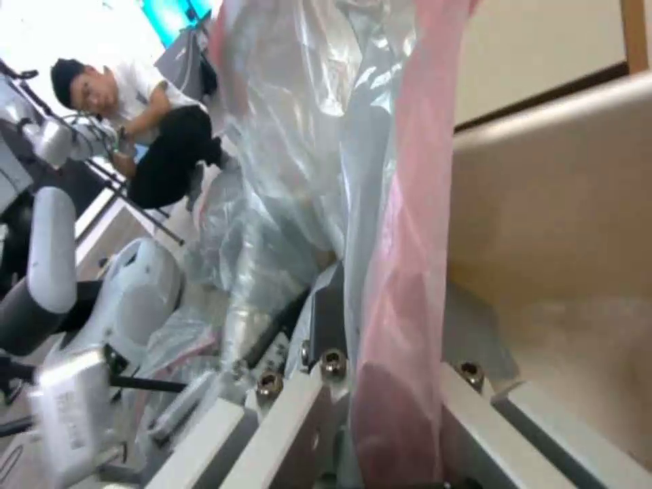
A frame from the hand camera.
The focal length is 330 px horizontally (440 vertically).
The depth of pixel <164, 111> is 1.701 m.
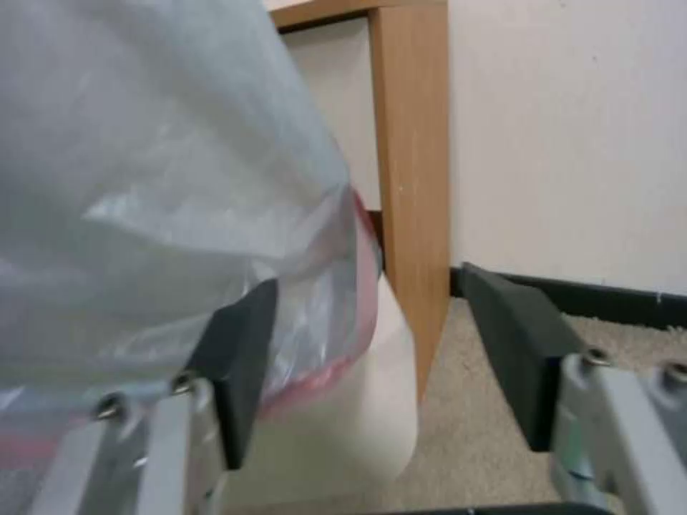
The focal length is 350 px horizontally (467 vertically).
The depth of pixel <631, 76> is 0.527 m.
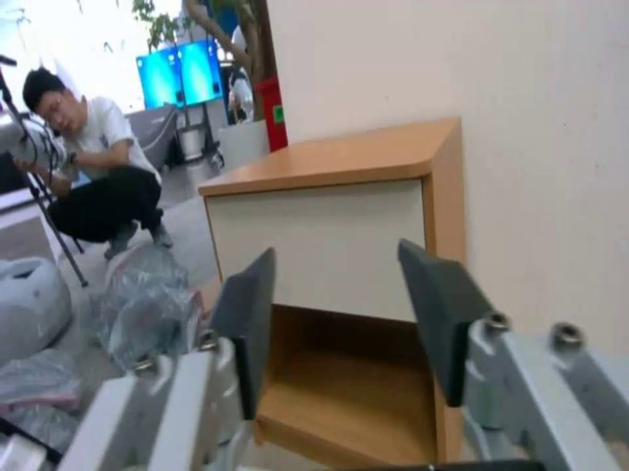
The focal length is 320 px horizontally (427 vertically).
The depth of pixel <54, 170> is 1.467 m.
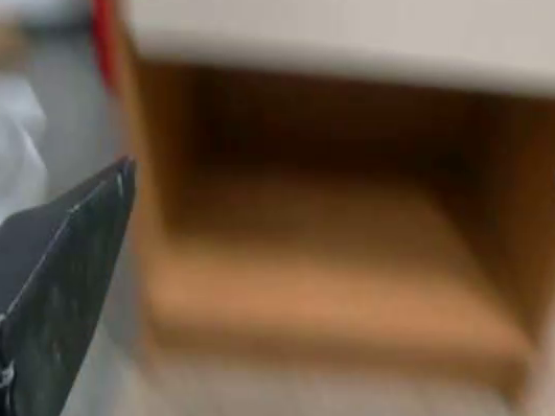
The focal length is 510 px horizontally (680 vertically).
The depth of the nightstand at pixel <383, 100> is 0.697 m.
